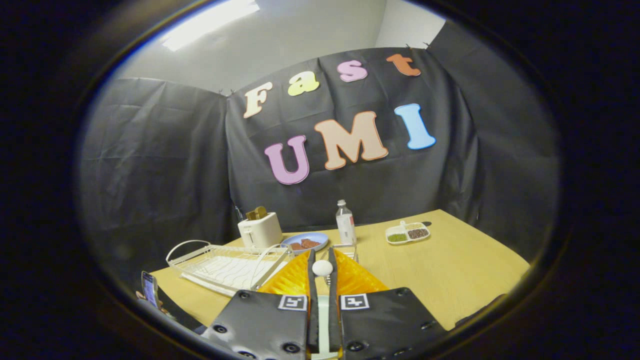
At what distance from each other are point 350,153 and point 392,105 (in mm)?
408

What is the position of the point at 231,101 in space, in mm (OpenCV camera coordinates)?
(-802, -843, 1060)

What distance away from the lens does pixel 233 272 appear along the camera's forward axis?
0.407m

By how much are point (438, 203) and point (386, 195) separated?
28.5 cm

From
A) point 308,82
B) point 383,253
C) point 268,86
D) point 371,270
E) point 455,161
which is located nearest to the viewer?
point 371,270

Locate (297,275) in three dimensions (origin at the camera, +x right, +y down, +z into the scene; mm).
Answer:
(-19, 71, 98)

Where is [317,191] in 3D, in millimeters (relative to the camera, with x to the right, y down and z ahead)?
(-41, 31, 945)

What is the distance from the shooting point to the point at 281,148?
98.7 centimetres

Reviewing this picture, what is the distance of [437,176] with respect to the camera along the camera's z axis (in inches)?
26.36

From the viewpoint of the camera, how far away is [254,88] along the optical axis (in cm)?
102.9

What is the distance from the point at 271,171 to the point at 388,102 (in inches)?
34.63

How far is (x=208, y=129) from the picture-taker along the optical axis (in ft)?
3.035

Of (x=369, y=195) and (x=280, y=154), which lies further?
(x=280, y=154)

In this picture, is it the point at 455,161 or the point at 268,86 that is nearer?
the point at 455,161

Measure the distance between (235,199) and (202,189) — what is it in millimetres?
278

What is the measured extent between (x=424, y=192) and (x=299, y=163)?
712mm

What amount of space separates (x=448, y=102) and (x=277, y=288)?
107.1 cm

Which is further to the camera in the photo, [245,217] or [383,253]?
[245,217]

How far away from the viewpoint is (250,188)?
3.507 ft

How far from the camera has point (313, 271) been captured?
10.4 cm

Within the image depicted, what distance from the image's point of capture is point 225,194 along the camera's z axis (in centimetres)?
102.8

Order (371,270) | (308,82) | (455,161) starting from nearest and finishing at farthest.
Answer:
(371,270) < (455,161) < (308,82)

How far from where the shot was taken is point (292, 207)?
3.303ft
